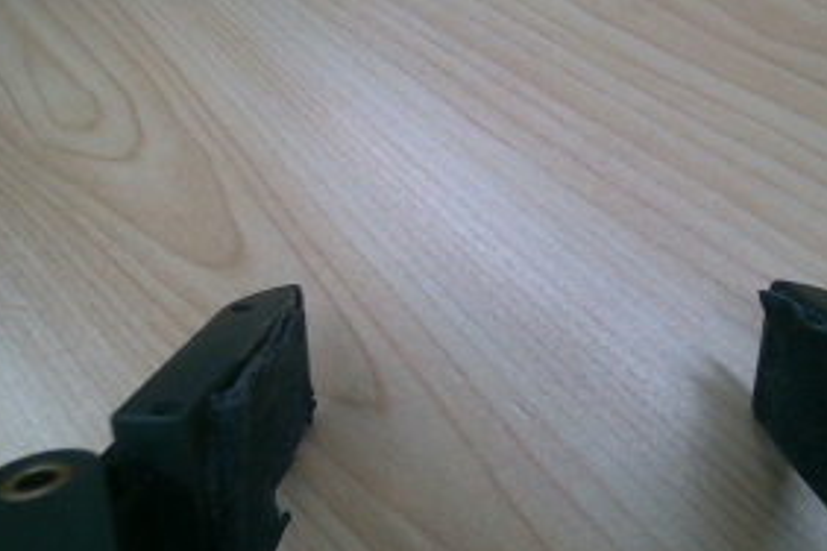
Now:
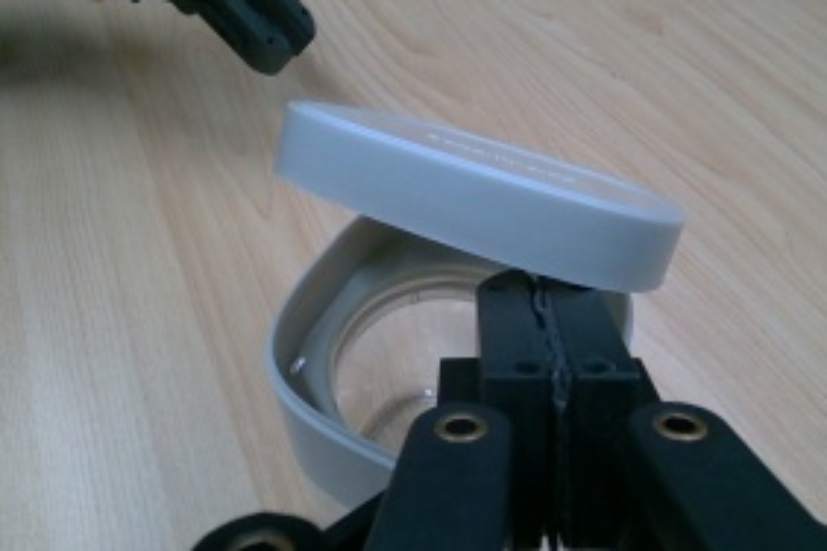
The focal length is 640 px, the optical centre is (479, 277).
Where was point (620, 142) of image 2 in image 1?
out of view
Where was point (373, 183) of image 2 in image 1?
moved
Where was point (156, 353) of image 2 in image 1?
out of view
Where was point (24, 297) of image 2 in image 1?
out of view
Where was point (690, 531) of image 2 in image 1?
on the gripper
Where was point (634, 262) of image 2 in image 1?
out of view
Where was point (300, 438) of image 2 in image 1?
out of view
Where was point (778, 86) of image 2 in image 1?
out of view
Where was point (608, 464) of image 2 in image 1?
on the gripper
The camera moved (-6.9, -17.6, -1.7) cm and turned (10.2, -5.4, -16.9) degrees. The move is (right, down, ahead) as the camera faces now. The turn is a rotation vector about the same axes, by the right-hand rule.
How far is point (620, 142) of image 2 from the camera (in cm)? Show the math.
Match in image 1: out of view, so can't triangulate
Estimated depth ~ 35.7 cm
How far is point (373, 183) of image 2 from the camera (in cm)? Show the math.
Match in image 1: it moved, so can't triangulate
Estimated depth ~ 9.6 cm
